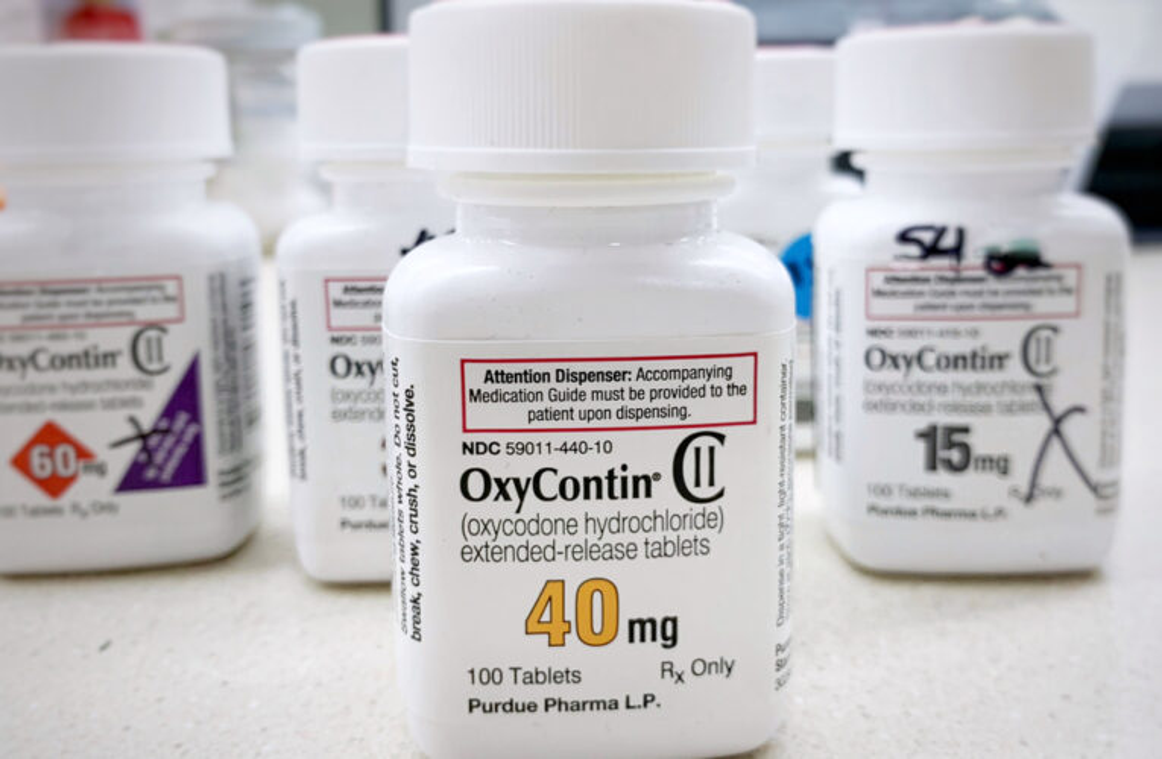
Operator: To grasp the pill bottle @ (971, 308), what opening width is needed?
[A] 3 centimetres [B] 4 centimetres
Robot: B
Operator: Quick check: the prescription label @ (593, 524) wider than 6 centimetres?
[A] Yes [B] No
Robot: B
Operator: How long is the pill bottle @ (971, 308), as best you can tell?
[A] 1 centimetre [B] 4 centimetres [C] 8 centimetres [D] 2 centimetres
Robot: C
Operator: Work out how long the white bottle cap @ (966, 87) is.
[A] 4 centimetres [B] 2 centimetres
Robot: A
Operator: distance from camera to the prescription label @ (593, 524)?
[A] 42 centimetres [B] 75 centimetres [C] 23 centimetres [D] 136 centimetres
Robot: C
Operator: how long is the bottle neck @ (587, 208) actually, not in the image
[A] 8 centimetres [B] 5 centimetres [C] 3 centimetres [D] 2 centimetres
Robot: C
